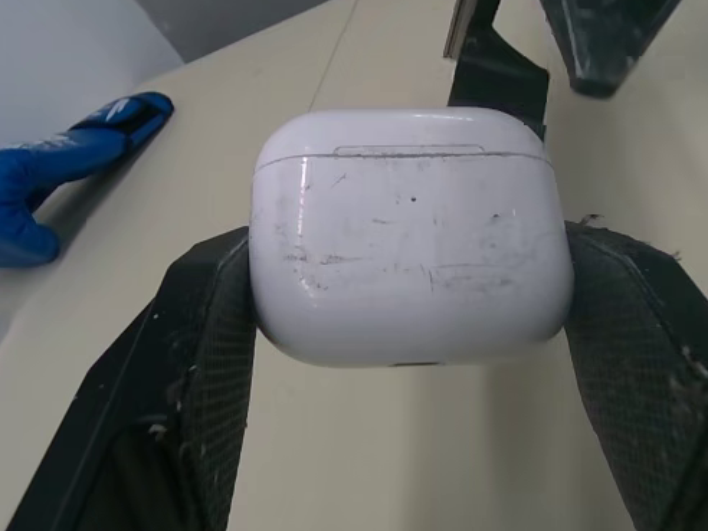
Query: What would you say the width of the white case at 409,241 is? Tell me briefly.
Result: From the image, the width of the white case at 409,241 is estimated at 4.8 cm.
